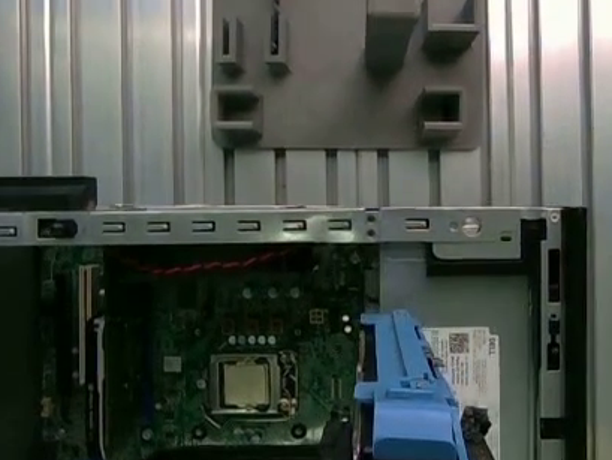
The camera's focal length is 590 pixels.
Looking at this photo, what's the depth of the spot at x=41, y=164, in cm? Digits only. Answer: 47.7
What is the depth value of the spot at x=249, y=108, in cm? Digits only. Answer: 44.0
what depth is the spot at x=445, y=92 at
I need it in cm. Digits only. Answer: 40.2
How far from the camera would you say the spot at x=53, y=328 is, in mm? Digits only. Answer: 463
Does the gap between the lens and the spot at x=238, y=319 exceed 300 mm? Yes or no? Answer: yes
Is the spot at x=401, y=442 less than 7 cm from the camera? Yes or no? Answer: no
